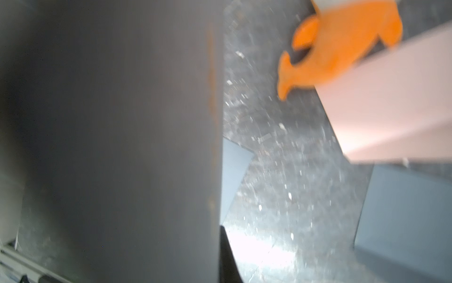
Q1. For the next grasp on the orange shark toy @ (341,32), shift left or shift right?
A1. I'd say right.

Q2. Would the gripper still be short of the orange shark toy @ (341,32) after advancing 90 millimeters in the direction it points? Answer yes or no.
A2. yes

